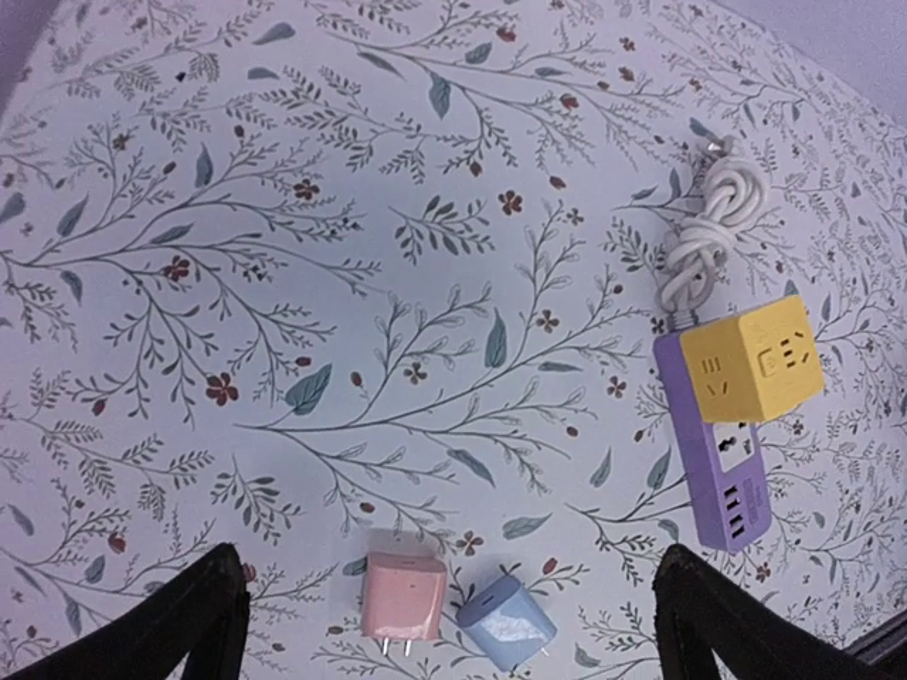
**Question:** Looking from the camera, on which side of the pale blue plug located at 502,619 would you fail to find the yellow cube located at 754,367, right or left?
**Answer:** Left.

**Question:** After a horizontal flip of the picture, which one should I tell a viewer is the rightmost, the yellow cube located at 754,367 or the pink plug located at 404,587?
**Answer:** The pink plug.

